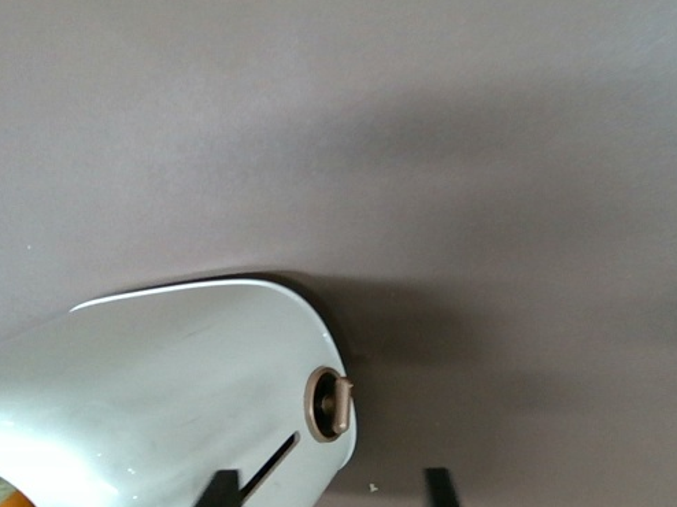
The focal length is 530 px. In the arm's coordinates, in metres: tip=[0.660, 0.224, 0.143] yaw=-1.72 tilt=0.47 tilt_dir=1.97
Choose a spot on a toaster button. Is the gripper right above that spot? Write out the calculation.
Toaster button: pixel (333, 404)
Spot straight below the gripper: (460, 306)
Error right in the picture ≈ -0.056 m
Error up in the picture ≈ -0.048 m
Picture right, in the arm's axes = (cos(yaw), sin(yaw)) = (cos(-1.72), sin(-1.72)) = (-0.149, -0.989)
Picture up, in the arm's axes = (-sin(yaw), cos(yaw)) = (0.989, -0.149)
Move = error right * picture right + error up * picture up = -0.056 * (-0.149, -0.989) + (-0.048) * (0.989, -0.149) = (-0.039, 0.063) m
Goal = tip + move = (0.660, 0.224) + (-0.039, 0.063) = (0.621, 0.287) m
Distance to move = sqrt((-0.039)^2 + 0.063^2) = 0.074 m
Lined up (within 0.02 m)? 0.074 >= 0.02, so no
